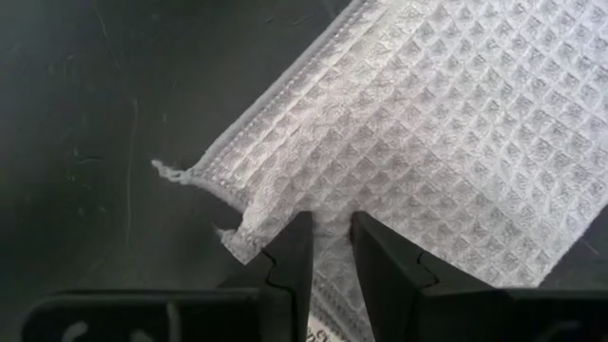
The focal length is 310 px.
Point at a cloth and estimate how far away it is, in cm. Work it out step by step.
Pixel: (427, 124)
Edge pixels: (332, 24), (539, 282)
Size in pixels = √((539 − 332)² + (282 − 24)²) = 331 px
Real size ≈ 11.0 cm
Distance from the camera = focal length × real size ÷ size in pixels = 310 × 11.0 ÷ 331 = 10.3 cm
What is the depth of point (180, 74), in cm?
10.4
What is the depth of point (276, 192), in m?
0.100
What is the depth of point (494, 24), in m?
0.102
